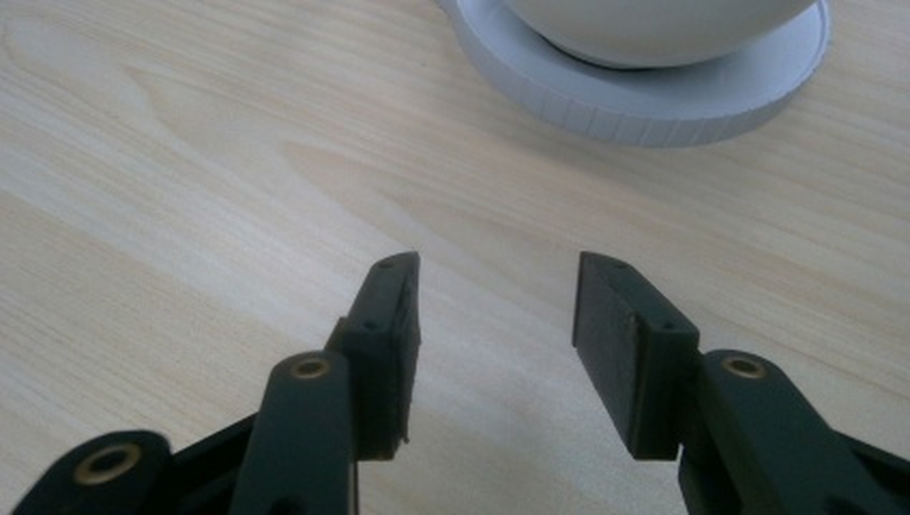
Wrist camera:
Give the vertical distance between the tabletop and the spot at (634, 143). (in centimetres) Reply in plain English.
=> Its height is 0.0 cm.
